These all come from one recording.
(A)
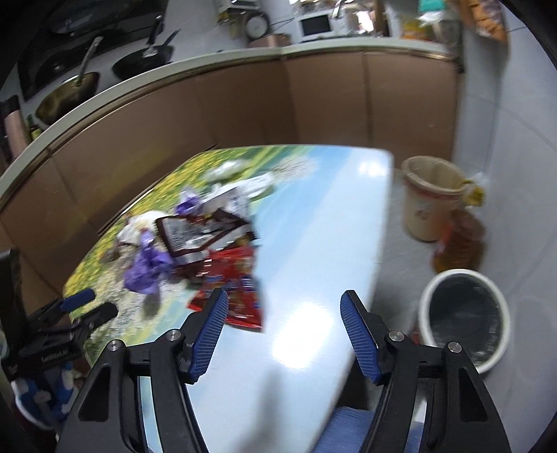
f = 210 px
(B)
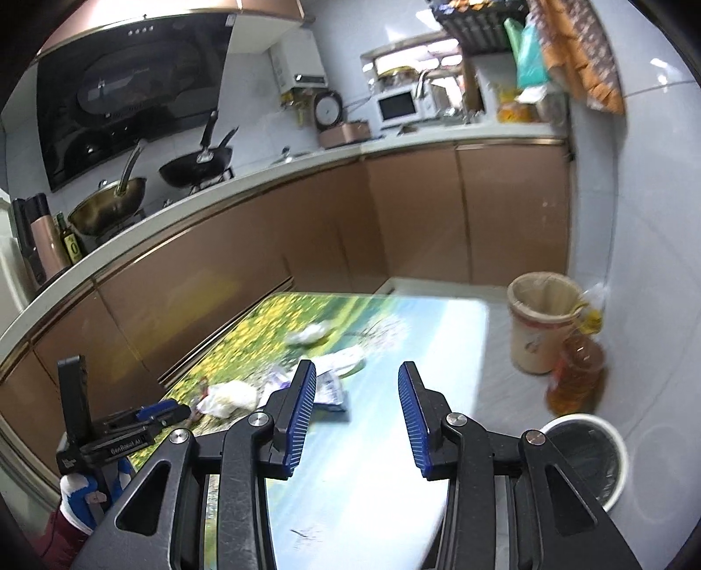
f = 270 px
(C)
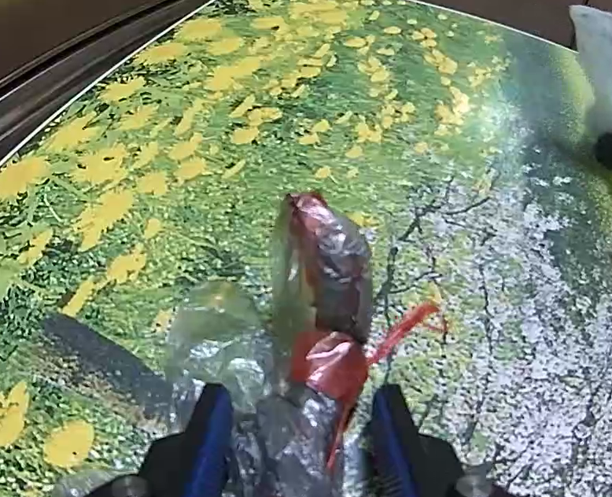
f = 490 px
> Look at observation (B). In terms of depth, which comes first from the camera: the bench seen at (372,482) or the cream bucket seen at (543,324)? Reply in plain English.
The bench is closer.
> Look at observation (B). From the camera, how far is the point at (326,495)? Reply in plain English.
Its depth is about 25.4 cm.
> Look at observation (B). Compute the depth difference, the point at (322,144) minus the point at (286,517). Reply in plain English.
Around 128.9 cm, I think.
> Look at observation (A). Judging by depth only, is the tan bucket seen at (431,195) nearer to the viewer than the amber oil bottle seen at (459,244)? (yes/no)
no
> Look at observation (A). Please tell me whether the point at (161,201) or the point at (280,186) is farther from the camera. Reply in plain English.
My answer is the point at (161,201).
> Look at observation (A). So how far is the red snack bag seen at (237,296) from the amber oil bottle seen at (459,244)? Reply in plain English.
Straight line: 67.4 cm.
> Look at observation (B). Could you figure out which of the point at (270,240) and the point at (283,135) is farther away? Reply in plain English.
I'd go with the point at (283,135).
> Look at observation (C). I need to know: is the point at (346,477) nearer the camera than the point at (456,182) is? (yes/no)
yes
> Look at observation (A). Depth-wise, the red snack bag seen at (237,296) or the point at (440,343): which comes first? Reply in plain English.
It looks like the red snack bag seen at (237,296) is nearer.
